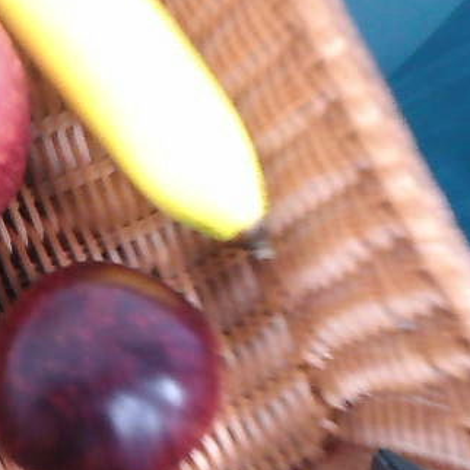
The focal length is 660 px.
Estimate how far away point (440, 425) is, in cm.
18.3
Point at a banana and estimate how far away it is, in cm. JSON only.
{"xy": [91, 24], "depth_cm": 18.3}
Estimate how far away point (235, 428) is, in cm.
21.8
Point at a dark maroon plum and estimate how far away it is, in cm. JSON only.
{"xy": [104, 362], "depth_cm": 15.2}
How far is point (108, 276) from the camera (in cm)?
16.3
